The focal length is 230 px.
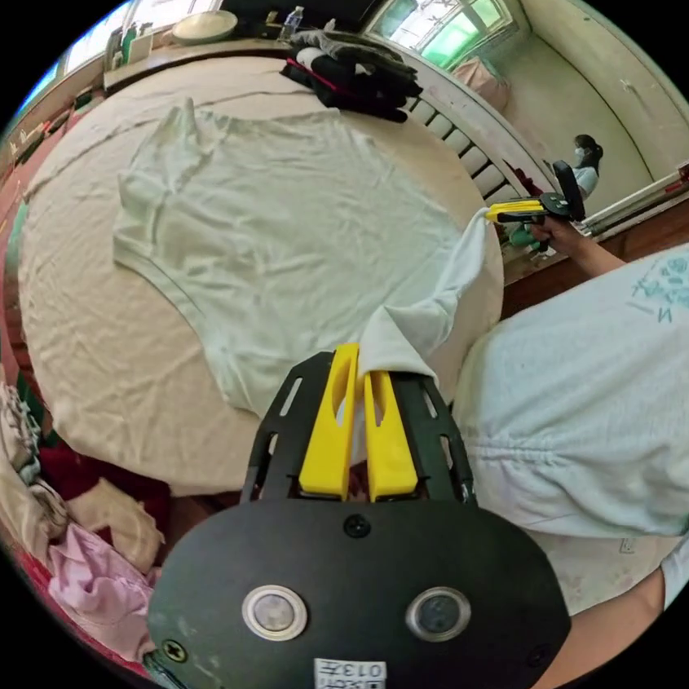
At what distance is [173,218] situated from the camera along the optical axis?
22.5 cm

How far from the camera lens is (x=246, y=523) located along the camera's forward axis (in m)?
0.044

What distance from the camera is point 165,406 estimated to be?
0.632 feet

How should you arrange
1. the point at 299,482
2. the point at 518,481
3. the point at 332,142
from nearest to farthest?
1. the point at 299,482
2. the point at 518,481
3. the point at 332,142

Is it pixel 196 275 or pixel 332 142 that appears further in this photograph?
pixel 332 142

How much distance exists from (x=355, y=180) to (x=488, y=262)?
390 mm

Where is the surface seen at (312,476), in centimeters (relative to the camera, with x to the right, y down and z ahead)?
(-1.0, 4.0, 6.2)

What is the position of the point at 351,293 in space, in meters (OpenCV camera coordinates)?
(0.009, -0.067, 0.296)

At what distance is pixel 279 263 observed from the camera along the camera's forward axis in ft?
0.890

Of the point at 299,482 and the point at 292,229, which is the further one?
the point at 292,229

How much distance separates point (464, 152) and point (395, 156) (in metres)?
0.810

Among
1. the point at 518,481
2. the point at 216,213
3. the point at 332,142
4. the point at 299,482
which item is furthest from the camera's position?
the point at 332,142

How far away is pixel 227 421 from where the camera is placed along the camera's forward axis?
21.7cm

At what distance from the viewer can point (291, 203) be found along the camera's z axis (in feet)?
0.984

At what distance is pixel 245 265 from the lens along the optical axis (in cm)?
25.5

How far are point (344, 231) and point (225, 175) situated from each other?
8.29 inches

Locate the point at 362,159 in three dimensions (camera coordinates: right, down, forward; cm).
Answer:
(3.1, -39.5, 39.5)

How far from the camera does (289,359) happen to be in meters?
0.248

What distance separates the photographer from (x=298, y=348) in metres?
0.254

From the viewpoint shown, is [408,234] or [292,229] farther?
[408,234]

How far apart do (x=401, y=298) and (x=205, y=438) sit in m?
0.311

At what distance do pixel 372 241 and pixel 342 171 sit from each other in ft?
0.555

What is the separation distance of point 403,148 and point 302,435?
72.3cm
